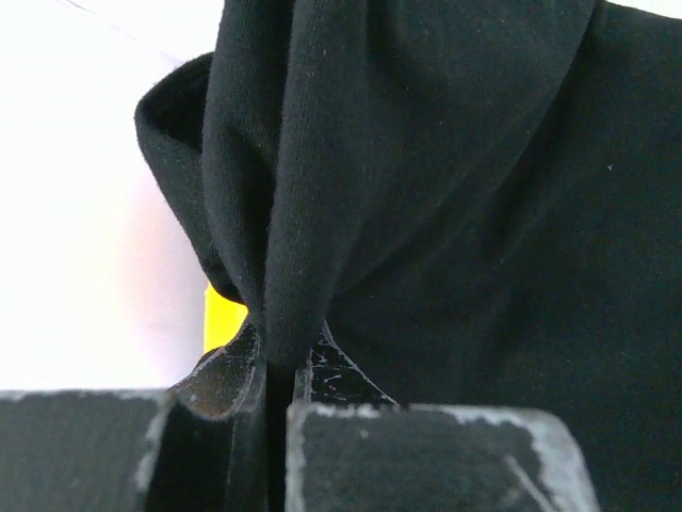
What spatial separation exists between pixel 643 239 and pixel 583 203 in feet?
0.10

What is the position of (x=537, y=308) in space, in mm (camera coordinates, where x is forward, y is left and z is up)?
(205, -85, -23)

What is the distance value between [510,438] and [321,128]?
62 mm

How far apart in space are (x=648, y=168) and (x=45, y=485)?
0.791 feet

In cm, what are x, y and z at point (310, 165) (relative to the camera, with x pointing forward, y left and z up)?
(8.3, 0.6, 1.6)

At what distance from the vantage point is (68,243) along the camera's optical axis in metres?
0.34

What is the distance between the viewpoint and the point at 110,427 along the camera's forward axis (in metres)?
0.03

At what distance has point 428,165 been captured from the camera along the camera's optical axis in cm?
14.3

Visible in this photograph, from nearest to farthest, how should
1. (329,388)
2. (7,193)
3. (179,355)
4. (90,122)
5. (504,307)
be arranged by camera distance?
(329,388) → (504,307) → (7,193) → (90,122) → (179,355)

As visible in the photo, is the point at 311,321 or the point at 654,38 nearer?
the point at 311,321

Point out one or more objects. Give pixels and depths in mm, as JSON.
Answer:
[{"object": "orange-yellow t-shirt", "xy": [221, 315], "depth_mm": 360}, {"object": "black t-shirt", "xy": [555, 213], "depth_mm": 206}]

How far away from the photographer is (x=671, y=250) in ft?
0.66

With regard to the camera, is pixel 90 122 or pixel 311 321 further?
pixel 90 122

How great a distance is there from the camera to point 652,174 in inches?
8.15

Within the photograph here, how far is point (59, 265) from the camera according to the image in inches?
13.27

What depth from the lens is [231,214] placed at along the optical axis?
0.338ft

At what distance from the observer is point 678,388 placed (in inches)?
7.60

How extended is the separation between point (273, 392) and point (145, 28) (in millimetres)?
385
